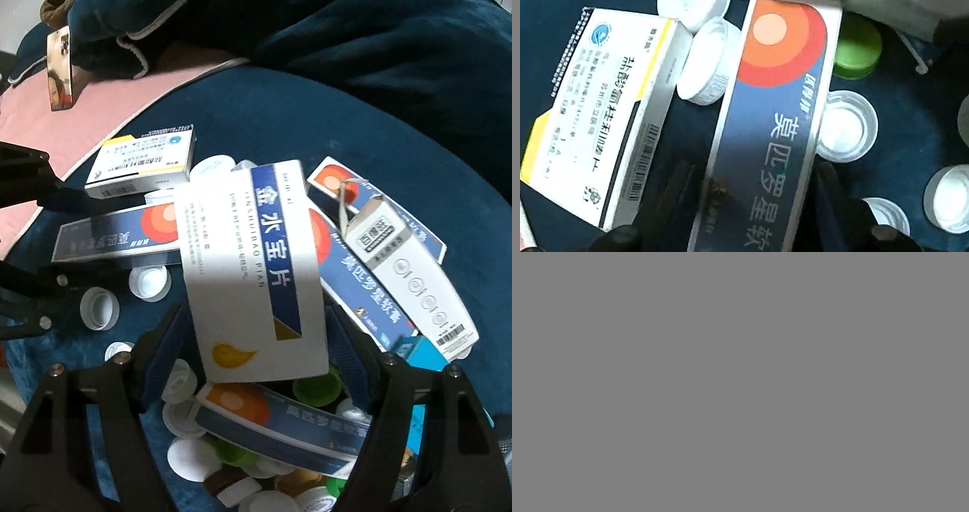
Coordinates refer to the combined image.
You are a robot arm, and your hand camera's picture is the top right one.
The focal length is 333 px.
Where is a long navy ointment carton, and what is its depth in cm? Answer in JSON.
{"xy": [760, 154], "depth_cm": 11.4}
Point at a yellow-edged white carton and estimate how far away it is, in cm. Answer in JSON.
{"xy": [603, 117], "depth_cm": 13.2}
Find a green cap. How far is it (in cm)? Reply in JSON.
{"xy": [854, 50], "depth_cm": 14.4}
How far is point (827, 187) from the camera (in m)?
0.102
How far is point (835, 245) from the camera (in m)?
0.084
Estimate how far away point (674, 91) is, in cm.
15.5
